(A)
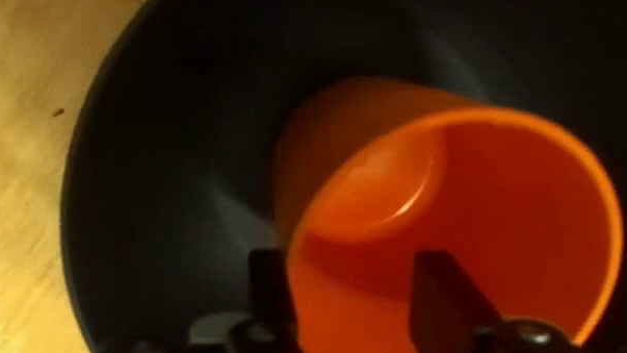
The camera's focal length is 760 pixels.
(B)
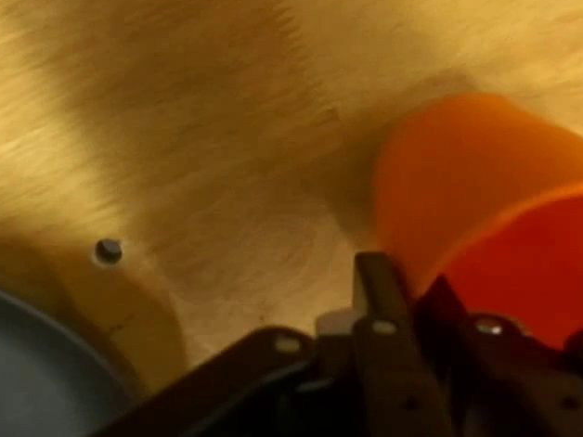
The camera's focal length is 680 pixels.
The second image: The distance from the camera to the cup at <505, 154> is 168 millimetres.
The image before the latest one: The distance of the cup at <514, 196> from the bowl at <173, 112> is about 98 millimetres.
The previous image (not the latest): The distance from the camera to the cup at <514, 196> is 217 millimetres.
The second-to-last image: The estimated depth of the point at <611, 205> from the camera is 175 millimetres.
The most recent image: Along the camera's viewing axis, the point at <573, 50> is 231 millimetres out.
